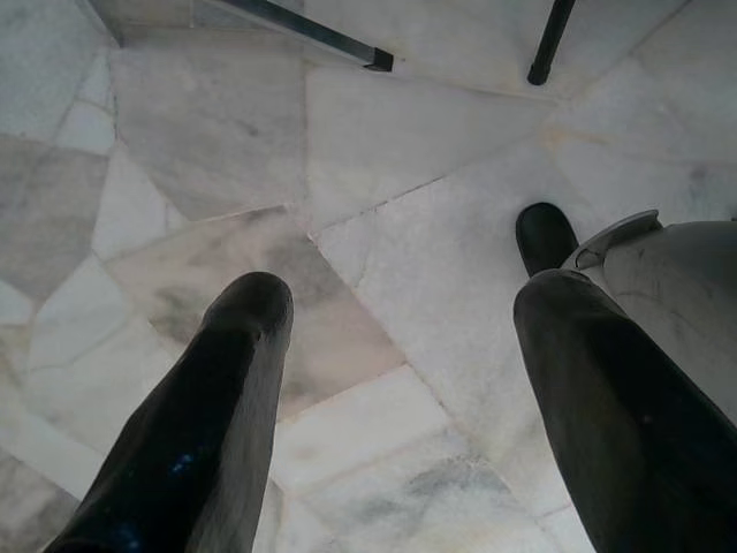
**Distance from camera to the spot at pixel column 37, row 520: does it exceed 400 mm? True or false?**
True

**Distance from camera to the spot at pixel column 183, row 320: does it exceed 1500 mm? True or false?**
False

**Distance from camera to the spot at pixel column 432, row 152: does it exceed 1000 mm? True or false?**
False

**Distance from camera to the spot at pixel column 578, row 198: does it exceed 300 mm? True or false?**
True

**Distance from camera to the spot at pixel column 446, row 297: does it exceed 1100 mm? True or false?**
False

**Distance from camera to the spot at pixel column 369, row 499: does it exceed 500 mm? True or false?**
True

